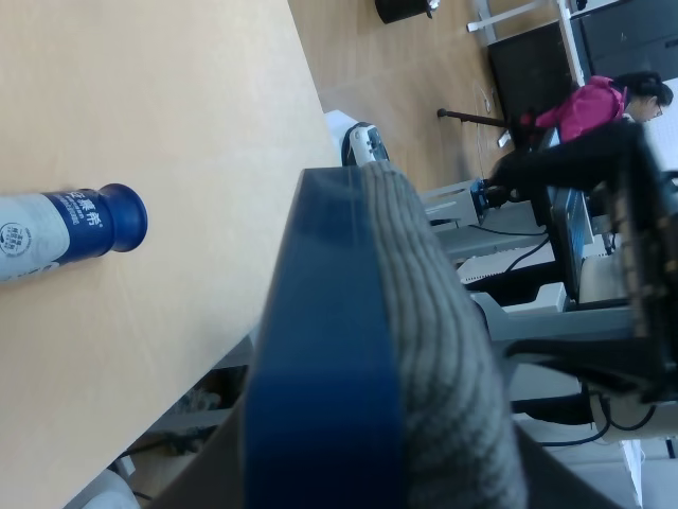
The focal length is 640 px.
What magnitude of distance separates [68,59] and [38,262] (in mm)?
180

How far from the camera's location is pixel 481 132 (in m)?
4.83

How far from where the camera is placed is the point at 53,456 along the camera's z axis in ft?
1.34

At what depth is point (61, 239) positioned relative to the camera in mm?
389

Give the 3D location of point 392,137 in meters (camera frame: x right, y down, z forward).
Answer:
(0.244, -0.575, 3.152)

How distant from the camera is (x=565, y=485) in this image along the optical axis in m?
0.08

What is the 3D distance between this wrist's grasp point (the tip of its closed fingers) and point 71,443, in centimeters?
36.3

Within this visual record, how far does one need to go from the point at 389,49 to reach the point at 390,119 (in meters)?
0.43

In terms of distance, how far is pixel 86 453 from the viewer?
0.43 metres

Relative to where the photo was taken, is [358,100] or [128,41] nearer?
[128,41]

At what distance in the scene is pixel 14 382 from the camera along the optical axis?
0.39 m

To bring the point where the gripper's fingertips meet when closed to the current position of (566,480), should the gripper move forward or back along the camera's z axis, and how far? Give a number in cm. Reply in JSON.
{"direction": "back", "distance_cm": 3.5}

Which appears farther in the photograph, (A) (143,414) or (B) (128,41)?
(B) (128,41)

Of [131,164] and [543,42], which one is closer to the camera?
[131,164]

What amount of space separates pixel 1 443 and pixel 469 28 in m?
5.00

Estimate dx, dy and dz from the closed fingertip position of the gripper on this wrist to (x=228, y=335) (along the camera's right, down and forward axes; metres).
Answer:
(-0.107, 0.045, 0.468)

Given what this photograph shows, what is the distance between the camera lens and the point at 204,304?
0.57 meters

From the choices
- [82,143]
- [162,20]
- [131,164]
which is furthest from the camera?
[162,20]

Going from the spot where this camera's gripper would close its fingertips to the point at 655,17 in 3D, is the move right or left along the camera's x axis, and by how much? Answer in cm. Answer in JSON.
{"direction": "right", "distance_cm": 210.8}

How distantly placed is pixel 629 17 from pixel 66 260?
4.87m

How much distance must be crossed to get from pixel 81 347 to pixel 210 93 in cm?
29.6

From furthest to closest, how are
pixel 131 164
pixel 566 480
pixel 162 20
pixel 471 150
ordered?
pixel 471 150, pixel 162 20, pixel 131 164, pixel 566 480

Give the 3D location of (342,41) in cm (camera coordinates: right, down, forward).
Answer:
(0.1, -92.1, 280.2)

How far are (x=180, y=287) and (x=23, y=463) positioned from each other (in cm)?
19.0

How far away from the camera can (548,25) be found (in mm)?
4762

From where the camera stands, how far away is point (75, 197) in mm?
411

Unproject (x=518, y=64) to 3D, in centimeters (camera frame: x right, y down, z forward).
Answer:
(132.1, -143.5, 488.8)
